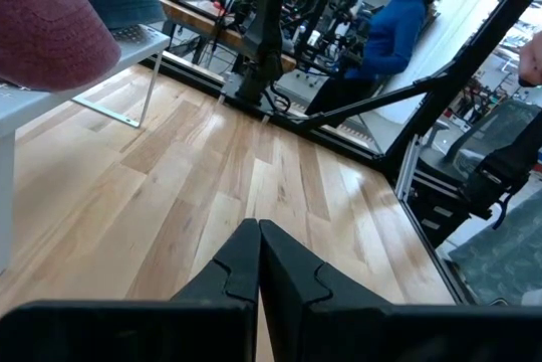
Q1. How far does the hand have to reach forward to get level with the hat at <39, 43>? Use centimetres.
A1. about 10.4 cm

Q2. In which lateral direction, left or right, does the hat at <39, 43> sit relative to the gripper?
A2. left

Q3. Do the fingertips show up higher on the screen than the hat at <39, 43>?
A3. no

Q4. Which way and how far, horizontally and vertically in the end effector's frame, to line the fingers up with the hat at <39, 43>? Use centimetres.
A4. left by 11.9 cm and up by 6.8 cm

